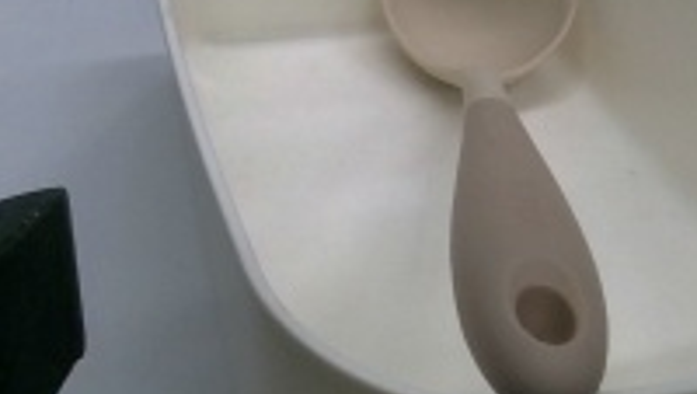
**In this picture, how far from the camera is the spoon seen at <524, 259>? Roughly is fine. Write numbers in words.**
eleven centimetres

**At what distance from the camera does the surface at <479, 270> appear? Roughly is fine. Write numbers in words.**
twelve centimetres

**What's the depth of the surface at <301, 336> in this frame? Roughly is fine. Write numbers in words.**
eleven centimetres

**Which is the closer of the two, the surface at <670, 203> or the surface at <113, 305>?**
the surface at <113, 305>

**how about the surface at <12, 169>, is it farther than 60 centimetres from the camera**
nope

